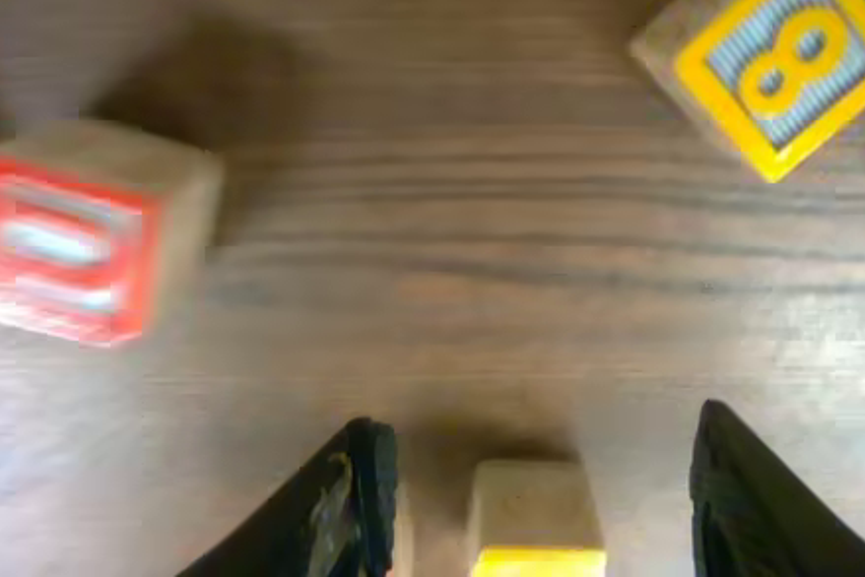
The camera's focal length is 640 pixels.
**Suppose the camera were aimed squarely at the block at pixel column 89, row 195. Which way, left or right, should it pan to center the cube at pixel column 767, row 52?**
right

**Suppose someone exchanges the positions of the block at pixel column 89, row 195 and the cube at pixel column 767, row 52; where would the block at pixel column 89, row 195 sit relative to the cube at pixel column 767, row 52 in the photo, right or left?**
right

